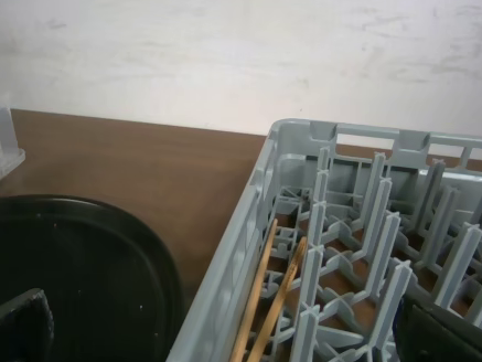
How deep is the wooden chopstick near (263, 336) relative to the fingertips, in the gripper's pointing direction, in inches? 4.5 in
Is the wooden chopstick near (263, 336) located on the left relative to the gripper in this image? no
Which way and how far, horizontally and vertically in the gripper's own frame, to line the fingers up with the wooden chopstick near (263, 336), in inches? right 1.3 in / down 5.4 in
